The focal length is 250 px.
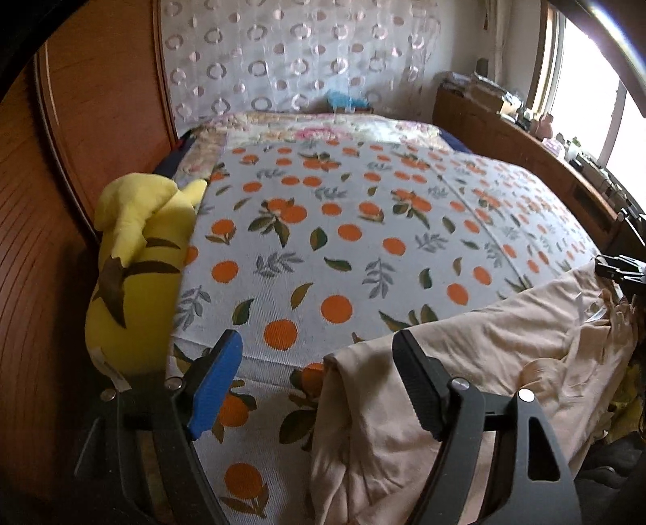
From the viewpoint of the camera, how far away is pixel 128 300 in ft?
0.746

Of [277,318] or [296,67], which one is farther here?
[296,67]

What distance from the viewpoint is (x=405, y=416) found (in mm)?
101

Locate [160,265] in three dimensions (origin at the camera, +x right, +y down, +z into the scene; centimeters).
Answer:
(-19.7, -0.7, 27.1)

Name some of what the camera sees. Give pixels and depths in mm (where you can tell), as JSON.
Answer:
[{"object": "yellow plush toy", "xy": [137, 259], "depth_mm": 265}, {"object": "beige garment", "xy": [477, 364], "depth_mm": 121}, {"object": "bed", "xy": [363, 250], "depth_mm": 178}, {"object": "wooden wardrobe", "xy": [49, 250]}, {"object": "bedspread", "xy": [307, 259], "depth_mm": 172}]

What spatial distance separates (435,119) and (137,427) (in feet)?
8.075

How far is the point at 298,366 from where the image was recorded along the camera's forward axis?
12.5cm

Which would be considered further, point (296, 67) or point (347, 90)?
point (347, 90)

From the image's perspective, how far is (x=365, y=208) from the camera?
0.694ft

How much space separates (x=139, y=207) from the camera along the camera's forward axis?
28.1 cm

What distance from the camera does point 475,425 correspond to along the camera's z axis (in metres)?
0.050

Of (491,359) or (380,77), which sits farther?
(380,77)

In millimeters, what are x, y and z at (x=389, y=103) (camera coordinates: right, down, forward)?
(597, -1377, 1641)

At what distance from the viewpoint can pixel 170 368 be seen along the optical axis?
0.118 metres

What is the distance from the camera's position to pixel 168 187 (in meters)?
0.328

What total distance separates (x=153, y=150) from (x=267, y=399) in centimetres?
99.7

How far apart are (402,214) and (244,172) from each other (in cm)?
17.0

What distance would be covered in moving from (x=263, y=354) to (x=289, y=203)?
0.134 m
